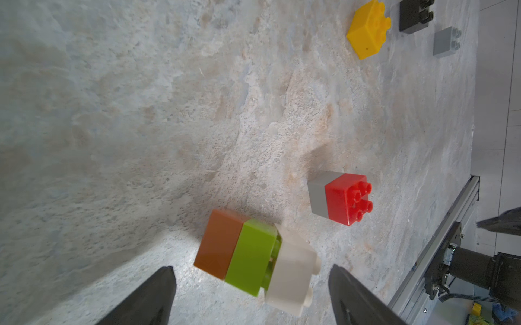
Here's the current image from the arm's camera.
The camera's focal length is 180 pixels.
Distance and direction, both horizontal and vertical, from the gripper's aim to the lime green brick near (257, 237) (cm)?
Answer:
The offset is 0.3cm right and 1.4cm up.
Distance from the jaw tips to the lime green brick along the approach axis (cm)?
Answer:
The lime green brick: 1.0cm.
